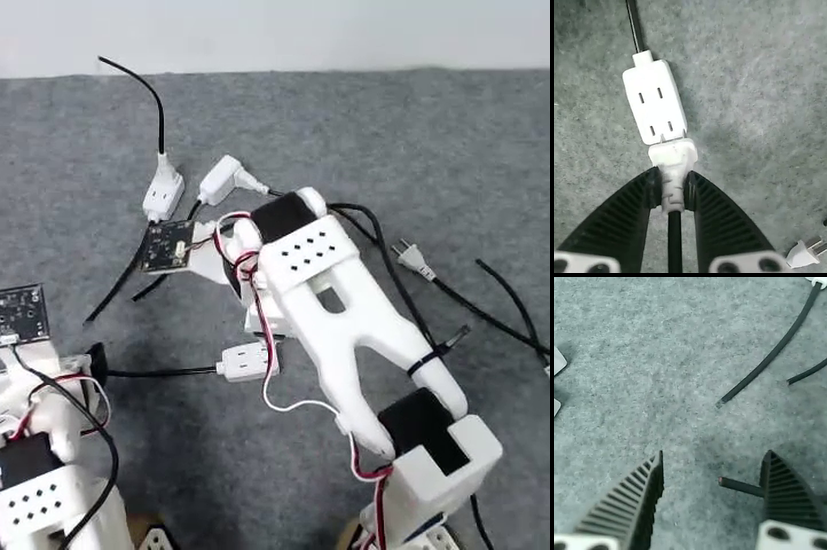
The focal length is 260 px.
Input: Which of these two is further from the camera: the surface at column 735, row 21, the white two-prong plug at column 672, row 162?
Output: The surface at column 735, row 21.
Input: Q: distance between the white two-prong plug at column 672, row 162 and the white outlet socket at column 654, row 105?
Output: 1.8 inches.
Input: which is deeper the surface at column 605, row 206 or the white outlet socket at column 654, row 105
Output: The white outlet socket at column 654, row 105.
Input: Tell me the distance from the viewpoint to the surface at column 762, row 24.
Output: 6.6 inches.
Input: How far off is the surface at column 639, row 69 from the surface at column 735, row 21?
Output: 2.7 inches.
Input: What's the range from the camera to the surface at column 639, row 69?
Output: 6.3 inches.
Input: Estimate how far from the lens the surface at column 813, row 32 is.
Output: 6.8 inches.
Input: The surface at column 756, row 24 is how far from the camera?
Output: 6.6 inches.
